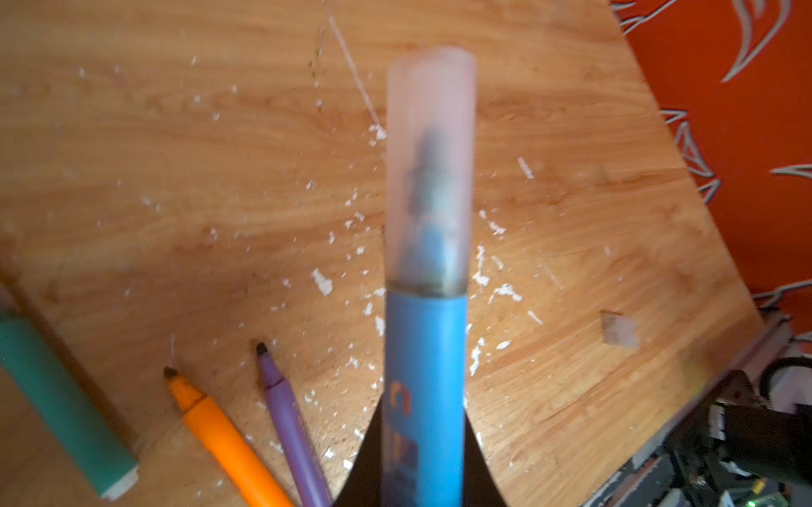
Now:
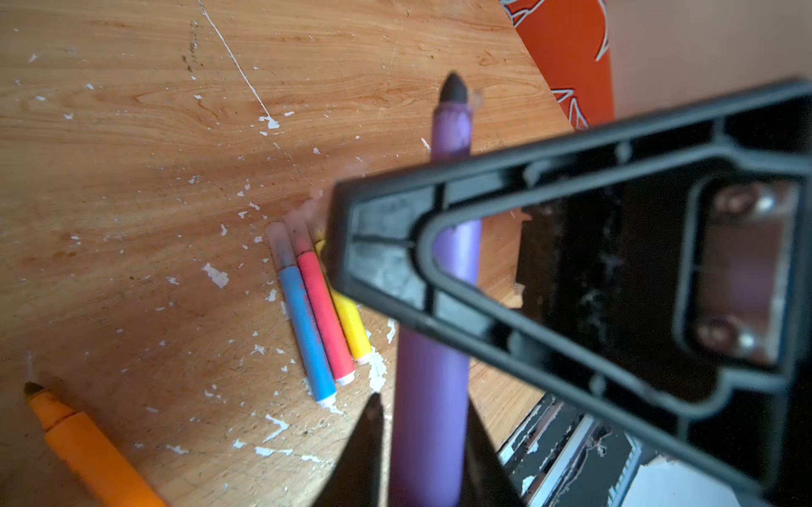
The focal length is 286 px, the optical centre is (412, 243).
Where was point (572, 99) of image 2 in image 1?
[683, 122]
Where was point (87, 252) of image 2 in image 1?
[221, 246]
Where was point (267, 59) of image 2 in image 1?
[380, 66]
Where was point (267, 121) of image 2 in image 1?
[376, 130]
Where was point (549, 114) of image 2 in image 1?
[656, 139]
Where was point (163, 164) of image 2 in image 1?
[286, 167]
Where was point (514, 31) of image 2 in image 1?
[625, 41]
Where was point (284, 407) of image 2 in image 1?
hidden
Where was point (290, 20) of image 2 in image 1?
[403, 27]
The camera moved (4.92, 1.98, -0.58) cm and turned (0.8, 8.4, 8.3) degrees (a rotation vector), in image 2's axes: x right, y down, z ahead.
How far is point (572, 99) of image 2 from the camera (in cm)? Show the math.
Match in image 1: (683, 122)
Lens distortion: small, but non-square pixels can throw off triangulation
Depth by eye ≈ 62.2 cm
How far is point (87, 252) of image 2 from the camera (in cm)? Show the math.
Match in image 1: (221, 246)
Lens distortion: small
With the camera's turn undone = (221, 246) rotated by (-0.8, -8.4, -8.3) degrees = (156, 285)
Disparity in x = 156 - 87 = 69 px
Pixels from centre = 156 - 412 = -256 px
Depth = (focal length * move right - pixels from centre * move ahead) / disparity = (286 * 4.92 - (-256) * (-0.58)) / 69 = (1407.12 - 148.48) / 69 = 1258.64 / 69 = 18.2 cm
